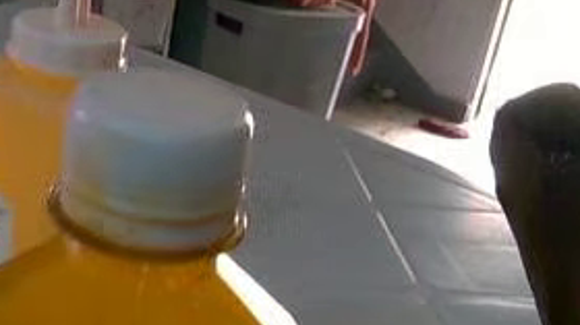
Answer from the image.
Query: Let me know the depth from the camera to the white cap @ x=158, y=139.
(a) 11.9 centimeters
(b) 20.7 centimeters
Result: a
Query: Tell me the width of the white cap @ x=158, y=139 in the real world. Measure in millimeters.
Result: 27 millimeters
